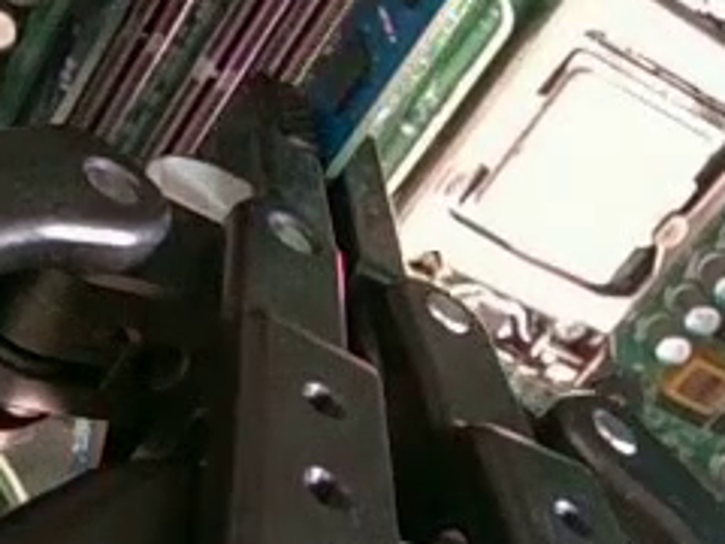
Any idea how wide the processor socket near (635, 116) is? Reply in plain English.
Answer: 5.5 cm or so.
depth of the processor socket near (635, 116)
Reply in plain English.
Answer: Estimated at 18.8 cm.
